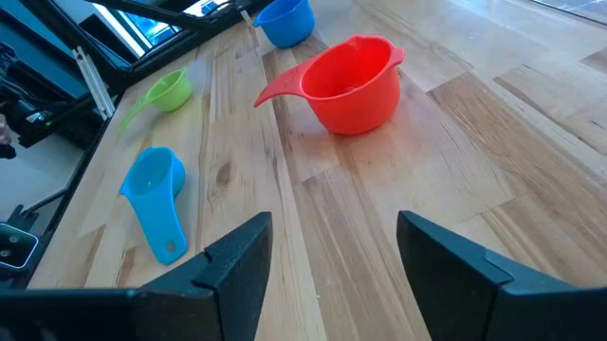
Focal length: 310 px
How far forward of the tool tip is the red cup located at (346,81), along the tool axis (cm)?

approx. 19.9 centimeters

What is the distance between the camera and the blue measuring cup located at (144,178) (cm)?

approx. 32.5 centimeters

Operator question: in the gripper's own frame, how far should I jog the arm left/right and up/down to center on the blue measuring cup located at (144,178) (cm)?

left by 18.6 centimeters, then down by 6.5 centimeters

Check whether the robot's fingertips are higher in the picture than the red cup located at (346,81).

no

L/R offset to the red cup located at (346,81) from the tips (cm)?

right by 2.3 centimeters

